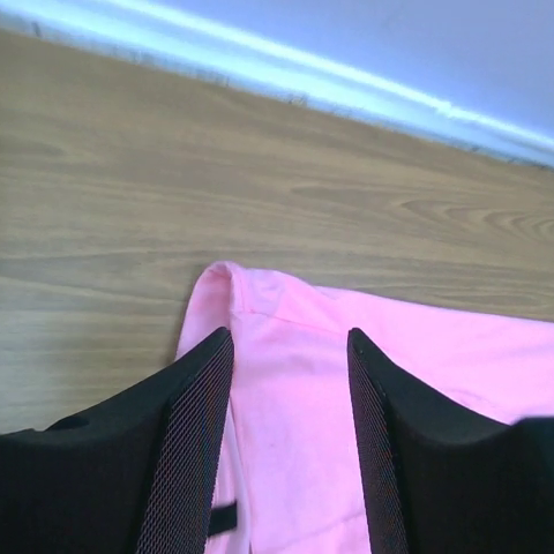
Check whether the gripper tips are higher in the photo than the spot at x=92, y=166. No.
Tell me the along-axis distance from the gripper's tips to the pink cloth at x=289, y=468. 9 mm.
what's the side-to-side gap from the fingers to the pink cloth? About 6 mm left, I think.
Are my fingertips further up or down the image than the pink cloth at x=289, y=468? The fingertips are further up in the image.
